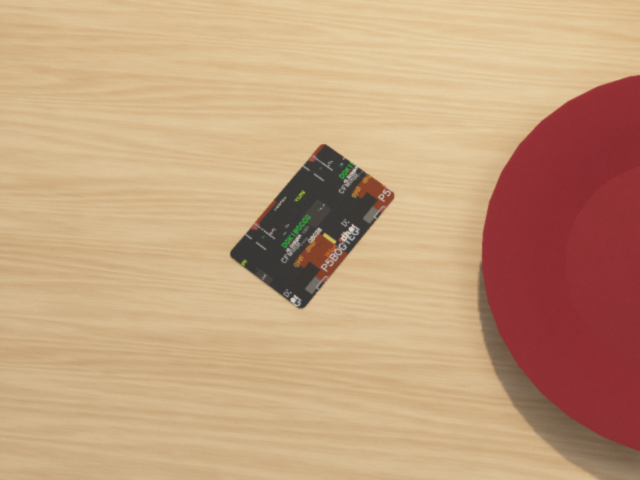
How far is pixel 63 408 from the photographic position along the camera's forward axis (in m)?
0.734

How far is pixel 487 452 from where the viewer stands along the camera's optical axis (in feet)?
2.324

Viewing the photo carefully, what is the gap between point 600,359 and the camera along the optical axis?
713 mm

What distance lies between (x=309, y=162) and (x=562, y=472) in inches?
8.79

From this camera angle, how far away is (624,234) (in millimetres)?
737

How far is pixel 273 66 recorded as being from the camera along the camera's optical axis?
0.792 meters

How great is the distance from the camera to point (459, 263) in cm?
74.3

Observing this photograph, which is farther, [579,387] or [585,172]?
[585,172]

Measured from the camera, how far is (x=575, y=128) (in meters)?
0.746

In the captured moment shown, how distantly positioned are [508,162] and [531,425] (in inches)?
5.65

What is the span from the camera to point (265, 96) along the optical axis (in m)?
0.786

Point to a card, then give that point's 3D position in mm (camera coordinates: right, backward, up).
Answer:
[312, 225], at (-4, -756, 8)

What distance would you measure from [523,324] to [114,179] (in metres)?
0.249

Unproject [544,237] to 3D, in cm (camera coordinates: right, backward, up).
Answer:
(12.3, -73.5, 0.1)

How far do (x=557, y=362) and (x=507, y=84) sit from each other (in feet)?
0.560

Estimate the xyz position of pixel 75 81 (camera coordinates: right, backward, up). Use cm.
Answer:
(-14.6, -79.9, 9.4)
